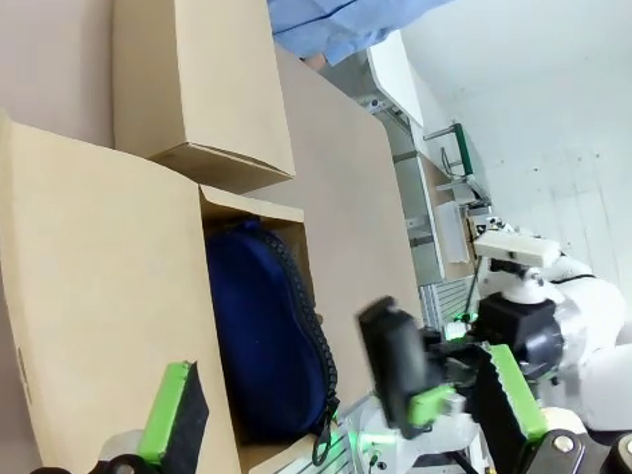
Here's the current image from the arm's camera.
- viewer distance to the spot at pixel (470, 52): 306.6 cm
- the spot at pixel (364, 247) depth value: 92.9 cm
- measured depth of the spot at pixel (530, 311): 40.3 cm
